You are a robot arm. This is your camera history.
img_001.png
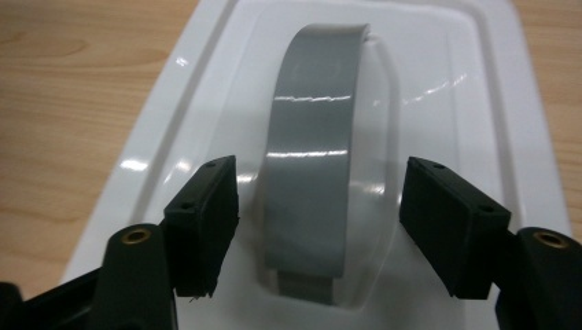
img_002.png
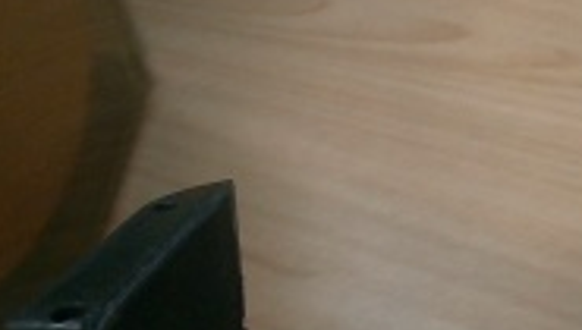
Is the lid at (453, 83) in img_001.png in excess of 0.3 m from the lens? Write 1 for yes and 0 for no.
0
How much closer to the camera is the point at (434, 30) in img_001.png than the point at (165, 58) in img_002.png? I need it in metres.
0.070
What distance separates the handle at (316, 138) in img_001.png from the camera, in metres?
0.088
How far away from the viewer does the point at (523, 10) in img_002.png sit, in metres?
0.213
